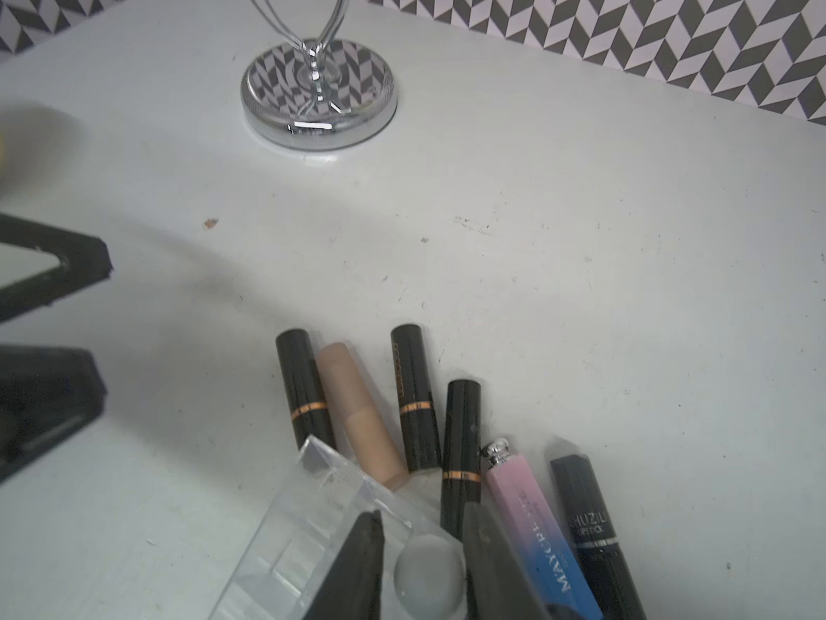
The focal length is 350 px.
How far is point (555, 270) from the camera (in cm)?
26.8
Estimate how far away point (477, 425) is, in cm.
19.7
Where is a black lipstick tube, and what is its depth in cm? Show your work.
Position in the image: (601, 557)
Edge pixels: (576, 548), (615, 534)
Size in pixels = √((615 − 576)² + (548 − 534)²) = 41 px
Physical size ≈ 2.0 cm
Depth = focal length × physical size / size in pixels = 350 × 2.0 / 41 = 17.1 cm
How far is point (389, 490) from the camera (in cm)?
18.6
